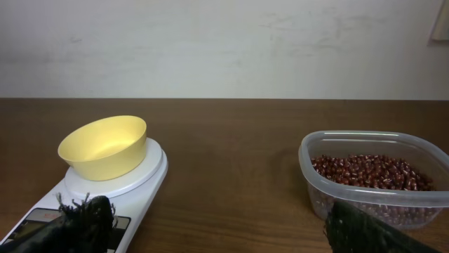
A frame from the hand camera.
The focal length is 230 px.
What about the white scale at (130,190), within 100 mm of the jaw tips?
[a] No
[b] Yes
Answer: [a]
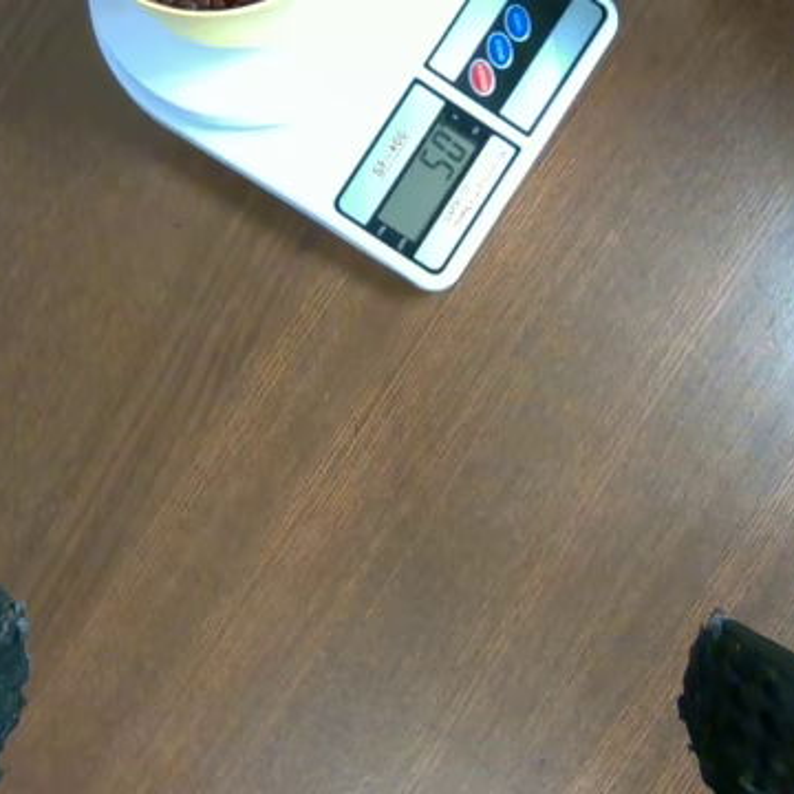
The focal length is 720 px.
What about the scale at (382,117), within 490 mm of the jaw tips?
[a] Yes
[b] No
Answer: [a]
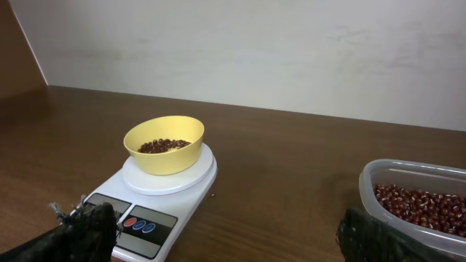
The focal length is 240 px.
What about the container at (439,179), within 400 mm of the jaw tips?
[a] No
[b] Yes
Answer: [b]
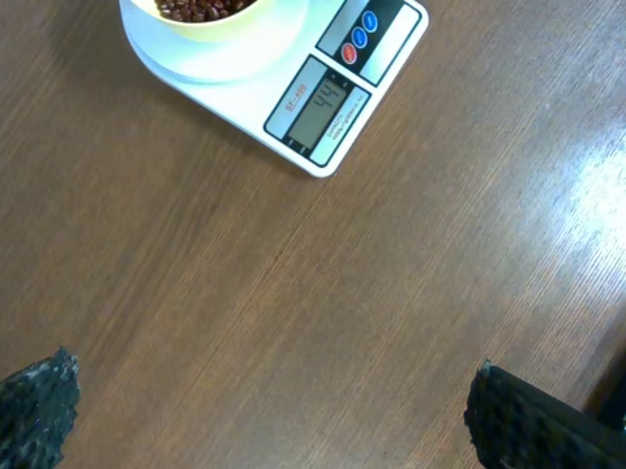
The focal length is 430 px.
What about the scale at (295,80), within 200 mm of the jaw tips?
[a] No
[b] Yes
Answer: [a]
